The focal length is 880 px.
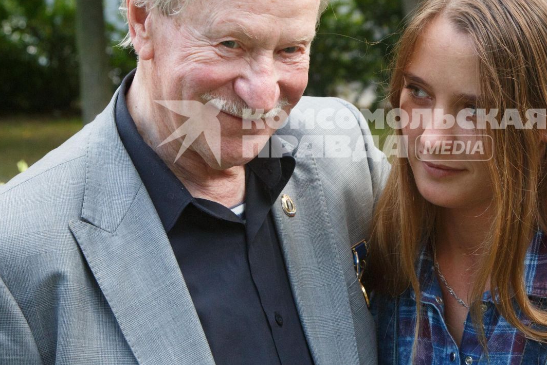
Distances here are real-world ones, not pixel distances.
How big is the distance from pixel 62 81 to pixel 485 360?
15.1 meters

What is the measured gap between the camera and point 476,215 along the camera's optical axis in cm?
211

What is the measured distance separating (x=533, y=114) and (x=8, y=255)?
1.15 metres

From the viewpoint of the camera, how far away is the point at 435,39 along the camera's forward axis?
6.48 feet

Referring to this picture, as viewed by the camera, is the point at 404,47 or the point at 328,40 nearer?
the point at 404,47

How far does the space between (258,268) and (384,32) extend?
11.9m

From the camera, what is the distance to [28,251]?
1734 mm

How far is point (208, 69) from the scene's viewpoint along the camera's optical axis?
1.86m

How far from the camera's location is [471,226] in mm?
2132

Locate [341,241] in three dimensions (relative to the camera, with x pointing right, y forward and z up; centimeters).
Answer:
(18, 228, -15)

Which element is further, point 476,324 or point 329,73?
point 329,73

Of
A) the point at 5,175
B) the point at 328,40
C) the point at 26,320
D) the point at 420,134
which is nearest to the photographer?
the point at 26,320

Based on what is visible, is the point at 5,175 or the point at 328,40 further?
the point at 328,40

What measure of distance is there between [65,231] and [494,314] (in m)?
0.97

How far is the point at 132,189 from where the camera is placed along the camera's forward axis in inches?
75.8

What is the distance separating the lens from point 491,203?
204 centimetres

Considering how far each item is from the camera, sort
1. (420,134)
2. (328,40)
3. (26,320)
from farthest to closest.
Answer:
(328,40) → (420,134) → (26,320)

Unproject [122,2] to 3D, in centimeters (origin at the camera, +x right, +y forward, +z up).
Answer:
(-36, 208, 42)

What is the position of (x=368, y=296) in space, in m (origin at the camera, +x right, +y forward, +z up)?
(0.26, 2.36, -0.31)

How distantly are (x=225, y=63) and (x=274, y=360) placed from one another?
661 millimetres

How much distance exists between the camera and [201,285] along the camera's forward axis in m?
1.96

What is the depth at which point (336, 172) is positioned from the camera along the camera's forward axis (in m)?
2.41

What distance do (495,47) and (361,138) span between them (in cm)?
76
